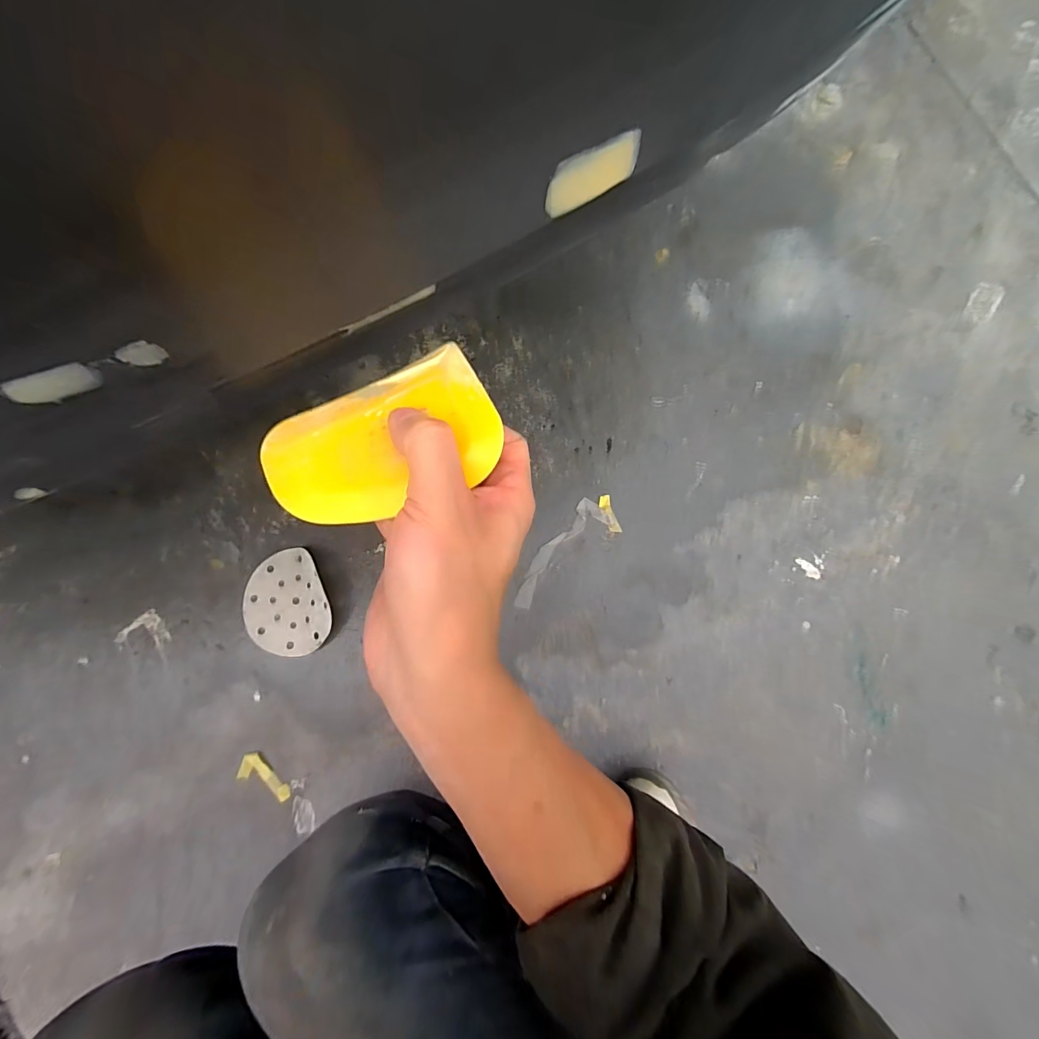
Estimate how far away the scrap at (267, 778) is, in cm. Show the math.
Opposite edges: (240, 764), (292, 793)
True span ≈ 7.8 cm
Span in the image = √((292 - 240)² + (793 - 764)²) = 60 px
Focal length ≈ 440 px
Depth = focal length · true span / span in the image = 440 · 7.8 / 60 = 57.2 cm
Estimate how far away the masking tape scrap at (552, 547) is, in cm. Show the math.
Opposite edges: (513, 604), (617, 518)
True span ≈ 18.6 cm
Span in the image = √((617 - 513)² + (604 - 518)²) = 135 px
Depth = focal length · true span / span in the image = 440 · 18.6 / 135 = 60.6 cm
